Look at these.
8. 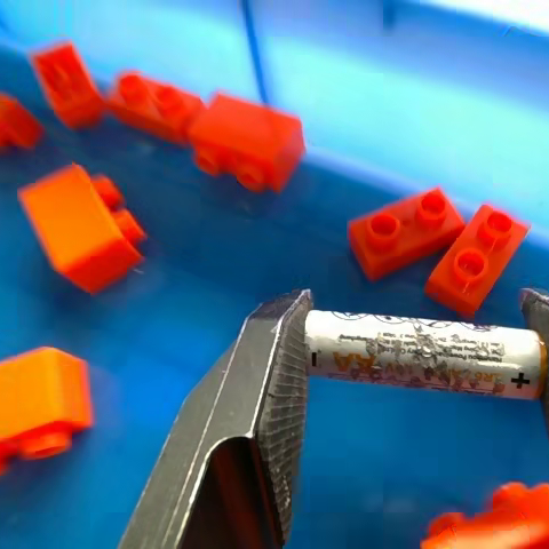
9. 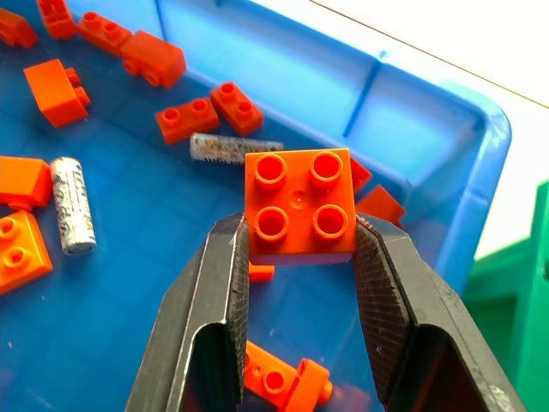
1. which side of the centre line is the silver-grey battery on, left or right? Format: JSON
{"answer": "left"}
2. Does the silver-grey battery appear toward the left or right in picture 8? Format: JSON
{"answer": "right"}
